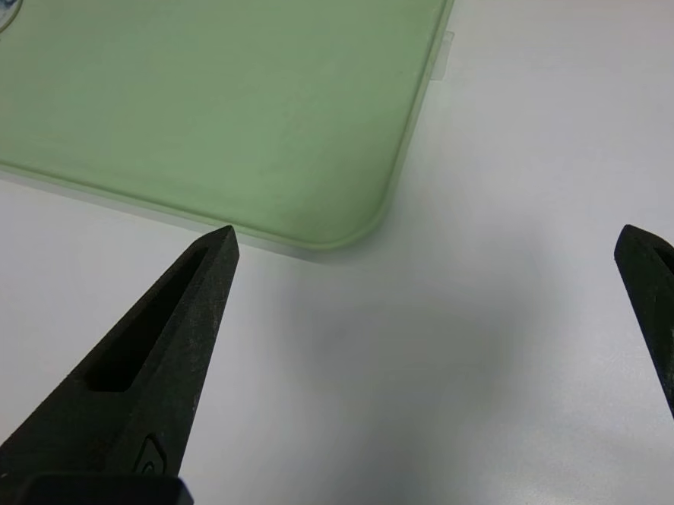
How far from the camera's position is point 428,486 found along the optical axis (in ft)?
0.68

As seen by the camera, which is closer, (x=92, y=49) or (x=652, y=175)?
(x=652, y=175)

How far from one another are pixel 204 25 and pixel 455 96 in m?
0.16

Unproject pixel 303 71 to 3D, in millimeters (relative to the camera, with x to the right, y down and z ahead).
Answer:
(-18, -101, 279)

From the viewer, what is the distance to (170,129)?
0.29 m

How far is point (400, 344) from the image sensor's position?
0.23m

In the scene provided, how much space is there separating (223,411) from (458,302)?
124 mm

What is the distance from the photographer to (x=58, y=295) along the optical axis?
0.28 metres

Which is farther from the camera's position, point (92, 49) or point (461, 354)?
point (92, 49)

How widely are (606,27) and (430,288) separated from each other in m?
0.16

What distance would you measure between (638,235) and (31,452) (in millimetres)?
116

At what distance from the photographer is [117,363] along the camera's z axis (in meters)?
0.08

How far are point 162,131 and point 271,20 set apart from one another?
3.57 inches

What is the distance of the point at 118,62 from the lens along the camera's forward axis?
31.5cm

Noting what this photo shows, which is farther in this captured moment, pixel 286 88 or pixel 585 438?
pixel 286 88

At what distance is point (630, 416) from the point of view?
0.19 m

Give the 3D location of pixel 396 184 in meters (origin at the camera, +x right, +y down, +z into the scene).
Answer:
(0.030, -0.034, 0.248)

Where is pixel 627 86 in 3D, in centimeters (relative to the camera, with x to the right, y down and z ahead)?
(14.4, -8.3, 23.2)

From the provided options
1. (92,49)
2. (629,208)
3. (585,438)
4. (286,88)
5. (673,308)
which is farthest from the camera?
(92,49)

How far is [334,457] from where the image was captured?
0.22 m

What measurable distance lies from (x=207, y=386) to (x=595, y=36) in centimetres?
26.4

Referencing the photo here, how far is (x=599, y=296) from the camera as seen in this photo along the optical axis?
0.21 m

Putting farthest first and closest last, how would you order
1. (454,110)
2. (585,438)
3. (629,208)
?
(454,110) → (629,208) → (585,438)
